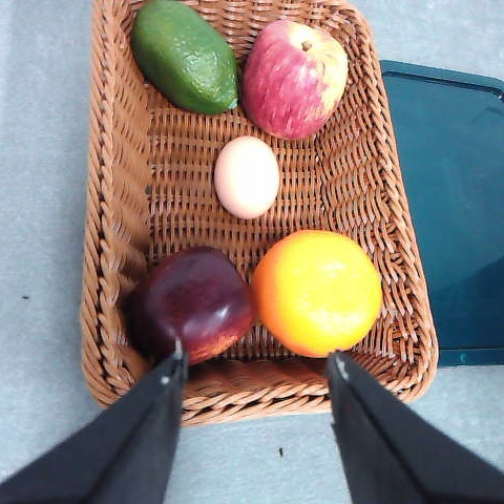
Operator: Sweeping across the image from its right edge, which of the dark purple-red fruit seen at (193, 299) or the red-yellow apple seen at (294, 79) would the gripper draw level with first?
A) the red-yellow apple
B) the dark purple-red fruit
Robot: A
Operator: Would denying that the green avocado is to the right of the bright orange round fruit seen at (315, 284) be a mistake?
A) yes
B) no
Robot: B
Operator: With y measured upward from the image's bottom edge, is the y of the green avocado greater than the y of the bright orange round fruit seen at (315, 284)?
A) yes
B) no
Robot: A
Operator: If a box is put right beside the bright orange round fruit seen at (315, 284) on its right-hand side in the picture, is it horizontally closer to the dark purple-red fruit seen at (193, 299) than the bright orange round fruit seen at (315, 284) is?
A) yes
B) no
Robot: B
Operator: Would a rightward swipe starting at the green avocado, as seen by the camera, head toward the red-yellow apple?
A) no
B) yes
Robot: B
